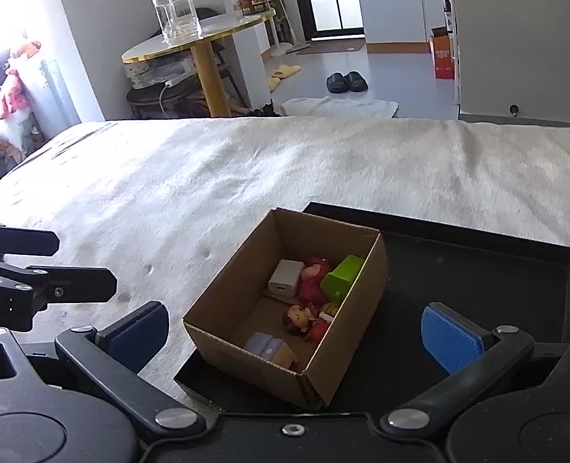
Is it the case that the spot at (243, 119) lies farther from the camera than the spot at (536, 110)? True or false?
False.
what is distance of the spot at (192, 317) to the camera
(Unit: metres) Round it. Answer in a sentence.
The camera is separated from the spot at (192, 317) by 0.41 m.
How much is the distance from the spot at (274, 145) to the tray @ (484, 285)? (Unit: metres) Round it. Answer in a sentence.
From the spot at (274, 145) to the tray @ (484, 285) it is 0.58 m.
